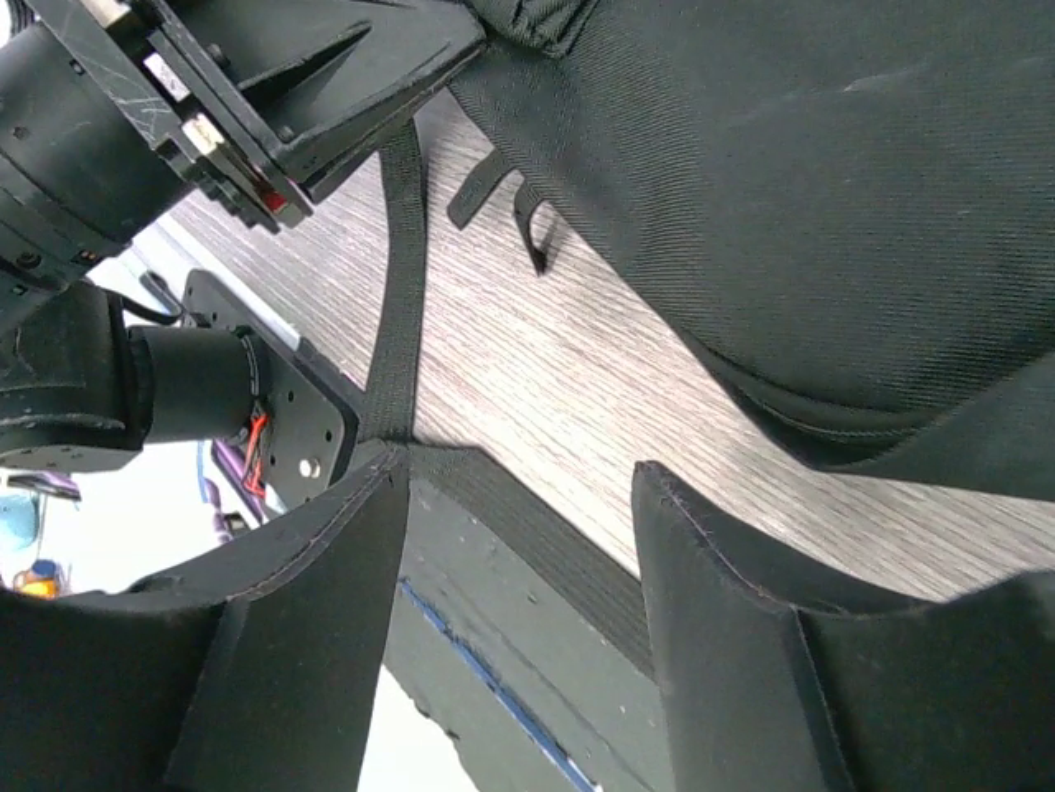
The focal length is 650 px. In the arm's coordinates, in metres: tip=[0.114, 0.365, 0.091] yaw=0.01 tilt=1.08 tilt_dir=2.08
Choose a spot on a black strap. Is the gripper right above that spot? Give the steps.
Black strap: at (398, 281)
Spot straight below the gripper: (678, 455)
Offset right in the picture ~ -0.139 m
Offset up in the picture ~ 0.070 m
Picture right, in the arm's axes = (cos(yaw), sin(yaw)) = (cos(0.01), sin(0.01)) = (1.000, 0.010)
Picture up, in the arm's axes = (-sin(yaw), cos(yaw)) = (-0.010, 1.000)
Move = offset right * picture right + offset up * picture up = -0.139 * (1.000, 0.010) + 0.070 * (-0.010, 1.000) = (-0.140, 0.069) m
New position = tip + move = (0.114, 0.365) + (-0.140, 0.069) = (-0.026, 0.434) m
Length of the move = sqrt((-0.140)**2 + 0.069**2) = 0.156 m
Lined up (within 0.02 m)? 0.156 >= 0.02, so no
